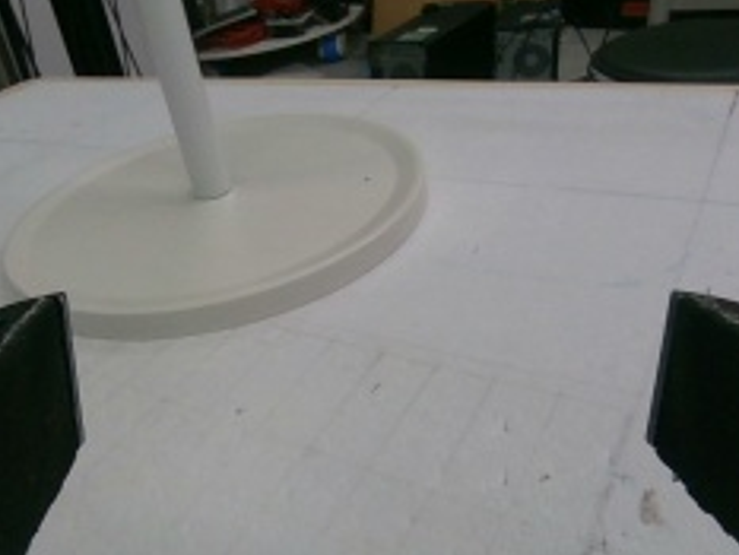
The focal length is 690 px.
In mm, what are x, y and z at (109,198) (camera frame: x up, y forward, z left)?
(42, 349, 136)

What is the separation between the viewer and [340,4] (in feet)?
9.159

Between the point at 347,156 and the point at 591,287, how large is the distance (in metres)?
0.148

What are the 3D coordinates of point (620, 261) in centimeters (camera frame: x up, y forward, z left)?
(0.5, 26.3, -9.0)

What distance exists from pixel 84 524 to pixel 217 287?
103mm

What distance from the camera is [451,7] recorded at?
192.8cm

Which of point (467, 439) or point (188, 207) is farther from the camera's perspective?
point (188, 207)

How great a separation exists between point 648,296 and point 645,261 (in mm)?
23

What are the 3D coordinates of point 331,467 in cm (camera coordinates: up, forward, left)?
(-5.3, 19.1, 1.1)

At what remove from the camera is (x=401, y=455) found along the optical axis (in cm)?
19.2

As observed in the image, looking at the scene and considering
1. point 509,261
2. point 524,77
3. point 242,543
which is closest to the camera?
point 242,543

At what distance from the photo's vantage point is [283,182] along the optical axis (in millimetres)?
333

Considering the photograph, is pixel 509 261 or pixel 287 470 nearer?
pixel 287 470

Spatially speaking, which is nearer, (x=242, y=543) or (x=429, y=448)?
(x=242, y=543)

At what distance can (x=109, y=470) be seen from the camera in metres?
0.198

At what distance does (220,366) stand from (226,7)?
293.8cm

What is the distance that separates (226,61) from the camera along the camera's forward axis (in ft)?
8.531

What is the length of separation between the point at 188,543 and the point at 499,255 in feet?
0.528

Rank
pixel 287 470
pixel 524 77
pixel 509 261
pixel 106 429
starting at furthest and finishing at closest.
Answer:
pixel 524 77 → pixel 509 261 → pixel 106 429 → pixel 287 470

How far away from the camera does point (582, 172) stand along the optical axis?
32.9 centimetres

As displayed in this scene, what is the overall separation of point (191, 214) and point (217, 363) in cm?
10.4

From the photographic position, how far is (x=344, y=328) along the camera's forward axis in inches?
9.69

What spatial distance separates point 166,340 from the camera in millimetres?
252
